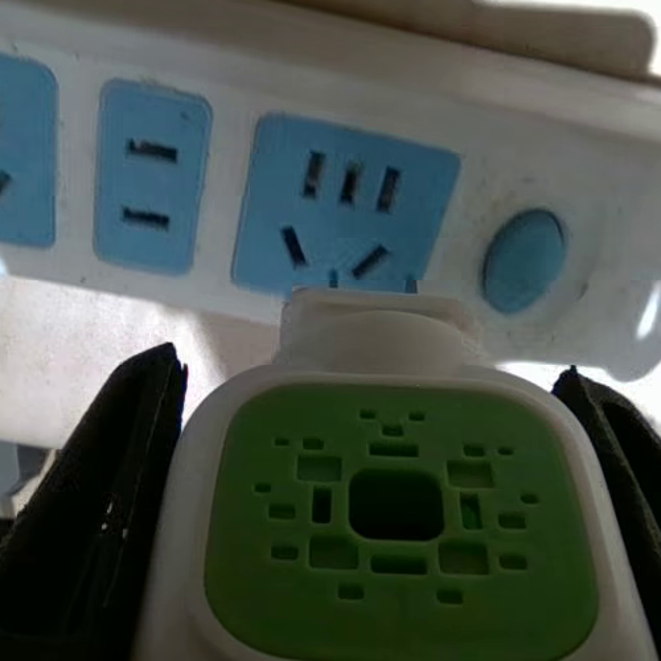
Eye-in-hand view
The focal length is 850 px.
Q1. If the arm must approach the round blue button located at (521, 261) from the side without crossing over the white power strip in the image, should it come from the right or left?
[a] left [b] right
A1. [b] right

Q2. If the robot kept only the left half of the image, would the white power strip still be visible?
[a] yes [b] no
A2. [a] yes

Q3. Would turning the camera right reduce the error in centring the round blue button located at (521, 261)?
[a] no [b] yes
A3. [b] yes

